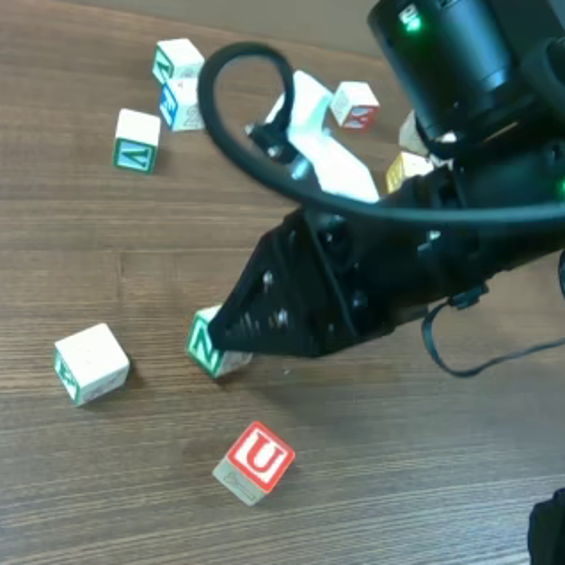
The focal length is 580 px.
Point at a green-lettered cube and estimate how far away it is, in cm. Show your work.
Pixel: (219, 361)
Edges: (195, 316), (232, 372)
Apparent size = √((232 − 195)² + (372 − 316)²) = 67 px
True size ≈ 4.2 cm
Distance = focal length × true size ÷ apparent size = 580 × 4.2 ÷ 67 = 36.4 cm
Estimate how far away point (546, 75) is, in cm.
18.7
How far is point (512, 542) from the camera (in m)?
0.37
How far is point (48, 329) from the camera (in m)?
0.34
